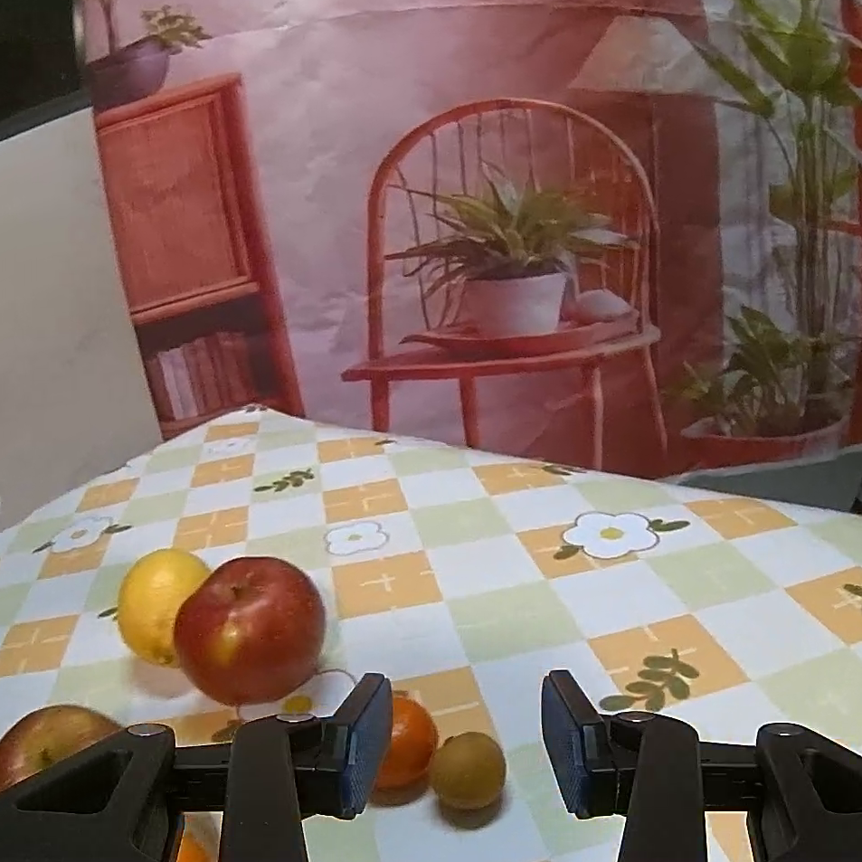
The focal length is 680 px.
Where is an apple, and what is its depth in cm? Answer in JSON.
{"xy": [251, 629], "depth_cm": 26.2}
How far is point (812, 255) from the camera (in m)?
0.92
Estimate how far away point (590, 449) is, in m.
1.02
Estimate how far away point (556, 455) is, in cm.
101.3
